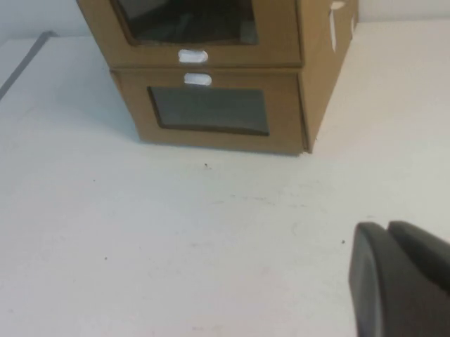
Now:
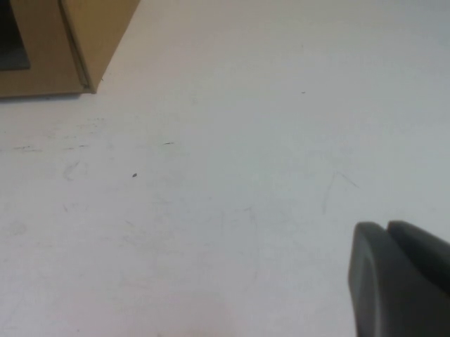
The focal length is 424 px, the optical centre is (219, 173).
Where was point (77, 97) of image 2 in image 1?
[297, 156]
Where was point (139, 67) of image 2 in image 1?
[346, 128]
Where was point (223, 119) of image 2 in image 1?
[416, 200]
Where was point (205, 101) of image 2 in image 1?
[402, 177]
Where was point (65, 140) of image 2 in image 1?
[290, 198]
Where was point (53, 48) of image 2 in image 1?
[287, 125]
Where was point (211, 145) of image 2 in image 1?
hidden
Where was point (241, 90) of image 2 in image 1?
[435, 170]
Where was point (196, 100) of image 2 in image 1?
[394, 175]
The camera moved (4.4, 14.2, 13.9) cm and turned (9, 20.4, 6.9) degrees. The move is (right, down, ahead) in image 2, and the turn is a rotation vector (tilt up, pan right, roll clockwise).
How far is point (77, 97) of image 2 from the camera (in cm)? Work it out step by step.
Same point in image 1: (297, 156)
Lens distortion: small
With the camera's turn undone = (297, 156) rotated by (-9, -20.4, -6.9) degrees = (146, 223)
Parallax in y = 223 - 97 = 126 px
Pixels from centre = 223 - 173 = 50 px
Depth = (focal length · move down - pixels from centre · move ahead) / parallax = (424 · 14.2 - 50 · 13.9) / 126 = (6020.8 - 695) / 126 = 5325.8 / 126 = 42.3 cm
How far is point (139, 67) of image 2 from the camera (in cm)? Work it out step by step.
Same point in image 1: (346, 128)
Lens distortion: small
With the camera's turn undone = (346, 128) rotated by (-9, -20.4, -6.9) degrees = (189, 190)
Parallax in y = 190 - 67 = 123 px
Pixels from centre = 190 - 173 = 17 px
Depth = (focal length · move down - pixels from centre · move ahead) / parallax = (424 · 14.2 - 17 · 13.9) / 123 = (6020.8 - 236.3) / 123 = 5784.5 / 123 = 47.0 cm
